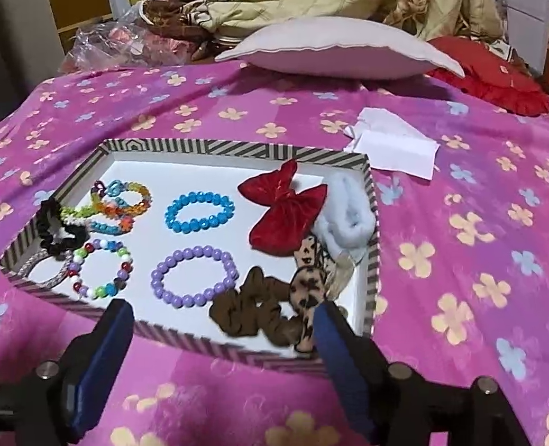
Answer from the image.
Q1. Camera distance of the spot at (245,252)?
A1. 28.8 cm

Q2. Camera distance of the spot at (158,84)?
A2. 61.1 cm

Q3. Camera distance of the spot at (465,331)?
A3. 21.7 cm

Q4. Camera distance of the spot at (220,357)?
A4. 21.1 cm

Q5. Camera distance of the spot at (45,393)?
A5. 5.7 cm

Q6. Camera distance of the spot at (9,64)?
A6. 115.2 cm

